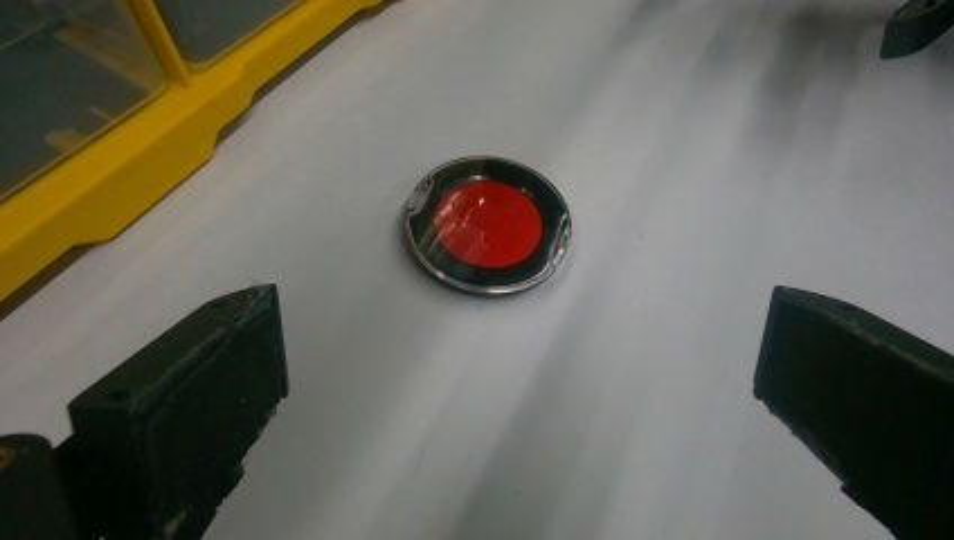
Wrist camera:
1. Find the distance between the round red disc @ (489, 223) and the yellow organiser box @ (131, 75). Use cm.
Close to 13.6 cm.
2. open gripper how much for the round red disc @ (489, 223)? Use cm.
Around 4.1 cm, I'd say.
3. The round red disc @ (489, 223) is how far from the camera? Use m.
0.187 m or so.
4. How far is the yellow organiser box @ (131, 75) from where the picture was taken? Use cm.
Close to 16.8 cm.
